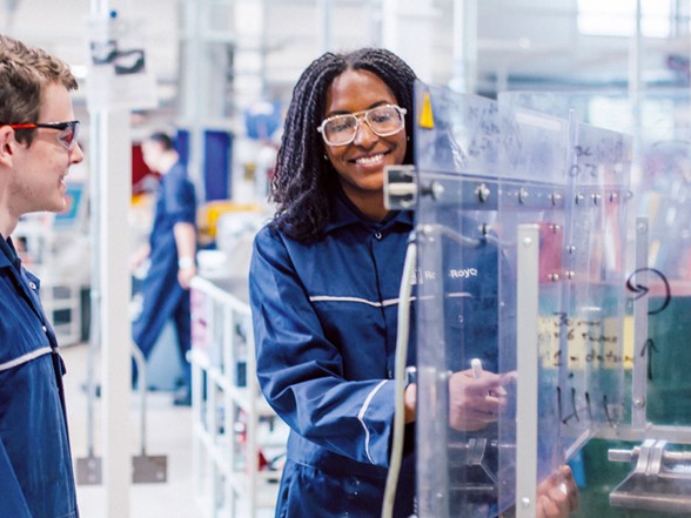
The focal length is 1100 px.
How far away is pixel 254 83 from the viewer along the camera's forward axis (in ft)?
52.5

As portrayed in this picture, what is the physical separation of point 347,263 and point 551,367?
53 cm

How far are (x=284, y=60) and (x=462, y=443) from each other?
16.1m

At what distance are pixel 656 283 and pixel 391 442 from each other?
54 centimetres

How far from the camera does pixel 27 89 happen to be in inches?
70.1

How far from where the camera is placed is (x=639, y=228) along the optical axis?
1875 mm

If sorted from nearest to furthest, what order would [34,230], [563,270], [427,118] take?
1. [427,118]
2. [563,270]
3. [34,230]

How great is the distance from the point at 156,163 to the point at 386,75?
544cm

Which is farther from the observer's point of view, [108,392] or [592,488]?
[108,392]

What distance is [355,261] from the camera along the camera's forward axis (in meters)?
2.01

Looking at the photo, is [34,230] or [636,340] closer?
[636,340]

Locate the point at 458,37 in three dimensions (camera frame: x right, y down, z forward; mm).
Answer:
(608, -1191, 5902)

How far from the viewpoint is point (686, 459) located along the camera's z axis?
178 centimetres

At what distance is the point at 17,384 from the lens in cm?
169

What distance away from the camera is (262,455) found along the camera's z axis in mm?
4828

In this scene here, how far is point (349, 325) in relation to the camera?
1953mm

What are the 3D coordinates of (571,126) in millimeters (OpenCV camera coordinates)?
(361, -212, 1757)

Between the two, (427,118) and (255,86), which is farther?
(255,86)

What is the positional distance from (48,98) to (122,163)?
1650 millimetres

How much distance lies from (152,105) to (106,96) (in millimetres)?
140

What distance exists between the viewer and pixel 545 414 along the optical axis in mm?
1589

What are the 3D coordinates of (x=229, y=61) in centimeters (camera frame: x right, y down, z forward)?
(-132, -224, 1248)

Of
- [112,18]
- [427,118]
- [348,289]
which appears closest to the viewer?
[427,118]
